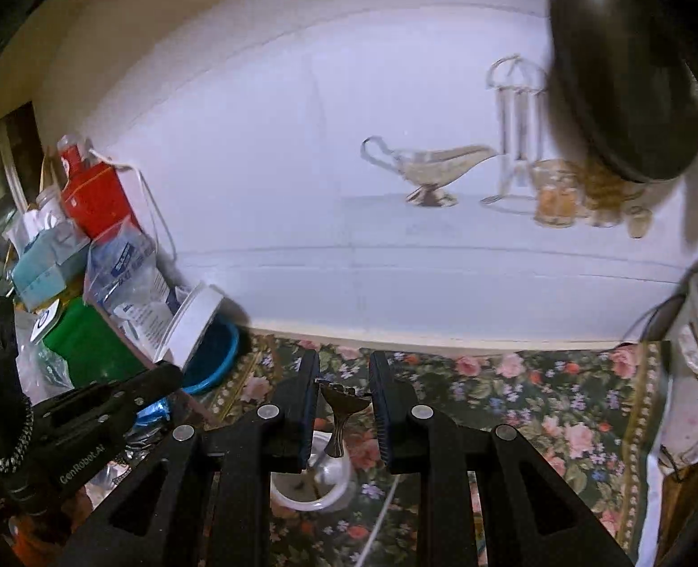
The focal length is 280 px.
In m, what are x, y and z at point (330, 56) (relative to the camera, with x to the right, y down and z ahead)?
(-0.016, -0.220, 0.201)

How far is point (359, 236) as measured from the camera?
1.084ft

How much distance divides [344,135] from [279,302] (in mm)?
292

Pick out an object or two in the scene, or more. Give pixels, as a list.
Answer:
- metal utensil (342, 414)

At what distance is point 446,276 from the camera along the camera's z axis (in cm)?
33.2

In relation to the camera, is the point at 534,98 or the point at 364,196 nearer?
the point at 534,98

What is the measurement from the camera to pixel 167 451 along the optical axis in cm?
5.0

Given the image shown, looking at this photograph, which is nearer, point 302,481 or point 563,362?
point 302,481

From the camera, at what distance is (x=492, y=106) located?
194mm

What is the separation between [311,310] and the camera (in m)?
0.44

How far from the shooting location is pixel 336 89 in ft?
0.74

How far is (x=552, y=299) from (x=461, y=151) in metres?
0.23

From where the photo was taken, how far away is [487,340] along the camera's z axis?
1.237 feet

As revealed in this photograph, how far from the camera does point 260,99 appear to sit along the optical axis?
0.24 m

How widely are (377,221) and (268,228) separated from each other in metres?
0.15

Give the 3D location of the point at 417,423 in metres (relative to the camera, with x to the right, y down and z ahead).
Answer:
(0.020, 0.040, 0.071)

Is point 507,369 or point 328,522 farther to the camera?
point 507,369

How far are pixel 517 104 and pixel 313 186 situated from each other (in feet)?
0.79
